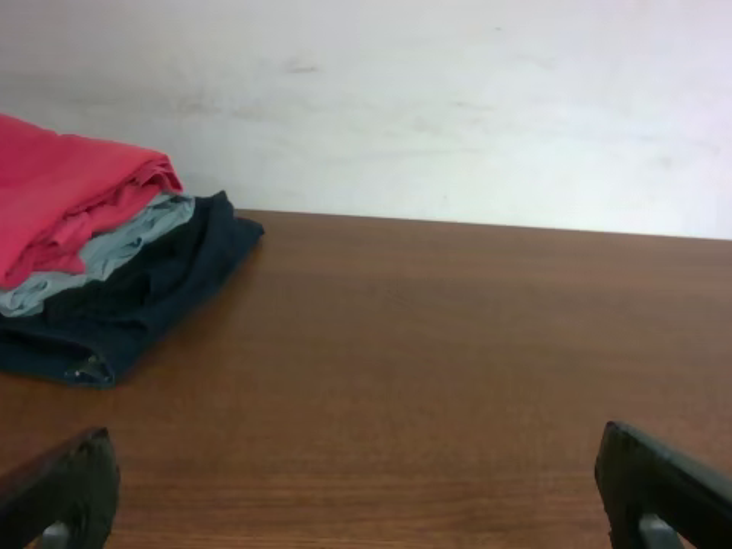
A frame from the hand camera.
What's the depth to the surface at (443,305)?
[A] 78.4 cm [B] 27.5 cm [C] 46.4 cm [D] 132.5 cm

C

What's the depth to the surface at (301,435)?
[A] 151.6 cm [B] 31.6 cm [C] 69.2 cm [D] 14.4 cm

B

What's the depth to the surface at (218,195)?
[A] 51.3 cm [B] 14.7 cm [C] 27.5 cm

A

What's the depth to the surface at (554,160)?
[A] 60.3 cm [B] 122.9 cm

A

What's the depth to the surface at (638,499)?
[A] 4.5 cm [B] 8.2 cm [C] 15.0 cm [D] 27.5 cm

B

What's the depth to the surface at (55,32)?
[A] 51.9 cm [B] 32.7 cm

A

